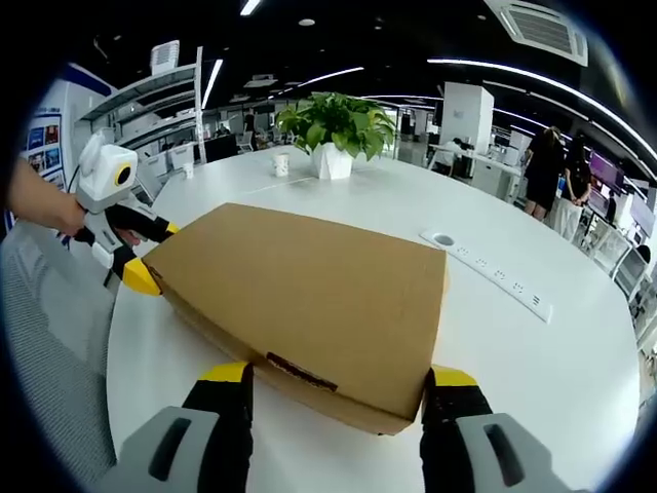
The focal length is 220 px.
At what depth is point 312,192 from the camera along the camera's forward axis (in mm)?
570

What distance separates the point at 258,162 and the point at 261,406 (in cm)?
114.2

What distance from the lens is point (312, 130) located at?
19.63 inches

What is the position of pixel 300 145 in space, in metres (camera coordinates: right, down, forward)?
(-0.116, -0.384, 0.620)

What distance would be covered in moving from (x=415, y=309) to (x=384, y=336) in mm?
28

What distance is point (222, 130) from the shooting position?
187.23 inches

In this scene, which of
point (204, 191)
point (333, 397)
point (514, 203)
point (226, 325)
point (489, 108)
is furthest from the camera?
point (489, 108)

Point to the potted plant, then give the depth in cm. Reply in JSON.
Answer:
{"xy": [334, 133], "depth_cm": 53.5}

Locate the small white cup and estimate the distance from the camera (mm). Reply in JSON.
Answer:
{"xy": [280, 165], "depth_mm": 709}

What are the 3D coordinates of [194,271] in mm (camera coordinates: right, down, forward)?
(-114, 6, 148)

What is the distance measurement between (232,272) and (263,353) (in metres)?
0.07

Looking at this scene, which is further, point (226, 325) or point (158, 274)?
point (158, 274)

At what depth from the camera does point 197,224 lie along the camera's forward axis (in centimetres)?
21.5

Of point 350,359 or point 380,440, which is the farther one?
point 380,440

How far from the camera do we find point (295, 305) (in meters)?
0.12

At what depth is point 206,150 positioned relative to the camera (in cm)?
200.7

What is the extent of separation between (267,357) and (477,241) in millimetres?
448

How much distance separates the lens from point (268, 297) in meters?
0.13

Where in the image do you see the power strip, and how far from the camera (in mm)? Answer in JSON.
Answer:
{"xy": [493, 272], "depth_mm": 304}

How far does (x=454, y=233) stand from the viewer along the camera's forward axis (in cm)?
40.7
